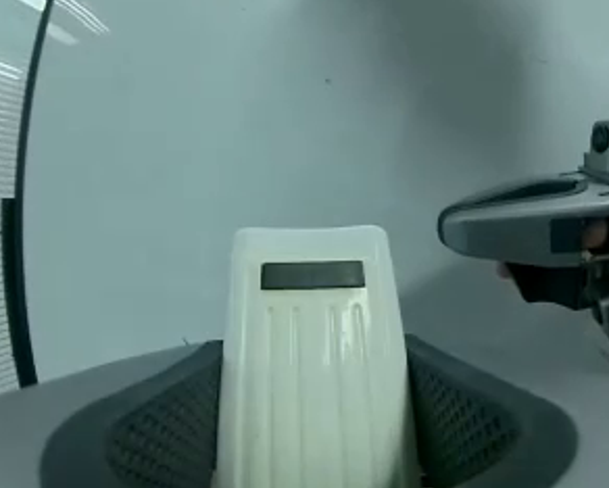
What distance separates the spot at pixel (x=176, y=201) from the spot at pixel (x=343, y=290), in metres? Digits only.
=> 0.283
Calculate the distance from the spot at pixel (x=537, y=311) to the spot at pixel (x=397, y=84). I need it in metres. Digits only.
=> 0.276
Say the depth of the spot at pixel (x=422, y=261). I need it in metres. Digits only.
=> 0.298
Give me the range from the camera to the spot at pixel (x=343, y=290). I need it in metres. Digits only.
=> 0.093
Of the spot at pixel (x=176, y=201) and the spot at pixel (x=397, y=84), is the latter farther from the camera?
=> Nope
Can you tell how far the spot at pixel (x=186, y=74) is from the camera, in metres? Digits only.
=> 0.308
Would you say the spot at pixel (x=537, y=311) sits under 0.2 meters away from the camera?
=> Nope
